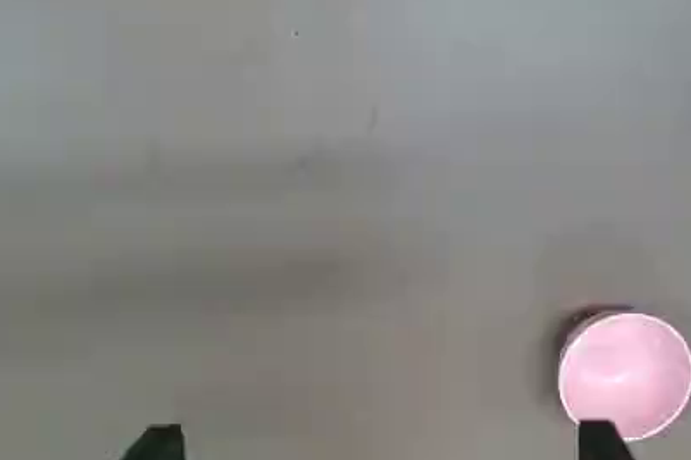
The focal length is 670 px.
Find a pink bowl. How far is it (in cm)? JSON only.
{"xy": [626, 362], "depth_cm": 59.2}
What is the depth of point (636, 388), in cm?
59.1
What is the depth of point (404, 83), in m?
0.577
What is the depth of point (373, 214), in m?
0.593
